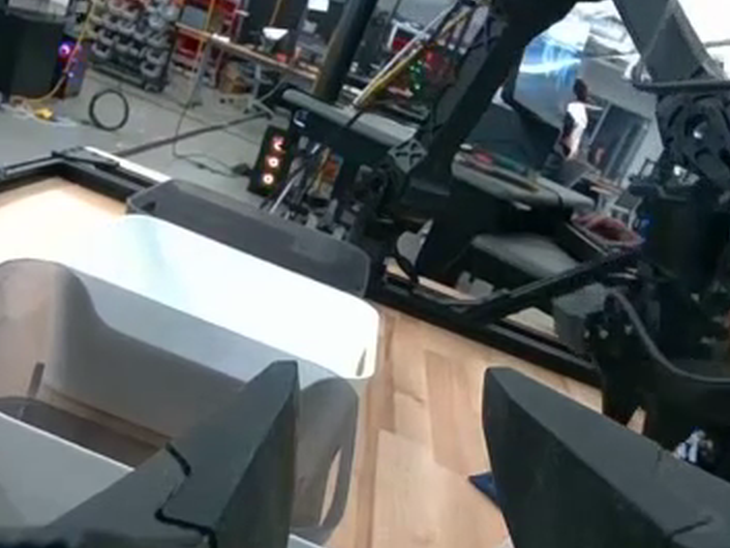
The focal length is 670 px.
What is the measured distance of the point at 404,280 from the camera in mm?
757

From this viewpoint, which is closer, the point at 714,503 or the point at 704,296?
the point at 714,503

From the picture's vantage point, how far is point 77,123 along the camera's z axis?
330.1 cm

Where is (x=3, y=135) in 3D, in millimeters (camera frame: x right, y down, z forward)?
(-1607, -615, 2881)

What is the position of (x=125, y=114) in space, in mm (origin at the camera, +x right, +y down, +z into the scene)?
(-1304, -864, 3566)

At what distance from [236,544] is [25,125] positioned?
351.3 cm

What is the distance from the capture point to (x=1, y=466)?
238 millimetres

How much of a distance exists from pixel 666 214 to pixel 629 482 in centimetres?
44.5

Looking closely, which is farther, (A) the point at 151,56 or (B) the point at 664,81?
(A) the point at 151,56

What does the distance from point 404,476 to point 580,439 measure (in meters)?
0.29

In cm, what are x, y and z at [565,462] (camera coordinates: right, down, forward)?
(2.3, 2.2, 7.8)

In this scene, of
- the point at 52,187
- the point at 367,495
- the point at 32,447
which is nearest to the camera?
the point at 32,447

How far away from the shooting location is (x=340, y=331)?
18.19 inches

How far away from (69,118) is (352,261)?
320.0cm

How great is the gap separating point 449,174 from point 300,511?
18.66 inches

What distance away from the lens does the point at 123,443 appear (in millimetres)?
369

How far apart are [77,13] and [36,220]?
338.1 cm

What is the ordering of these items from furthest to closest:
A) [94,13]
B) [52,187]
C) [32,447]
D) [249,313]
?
[94,13] → [52,187] → [249,313] → [32,447]

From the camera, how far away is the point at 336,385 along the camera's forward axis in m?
0.36

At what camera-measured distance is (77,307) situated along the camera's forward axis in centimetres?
36.4

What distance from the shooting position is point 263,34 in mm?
3622

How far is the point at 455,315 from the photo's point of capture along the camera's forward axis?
715 mm
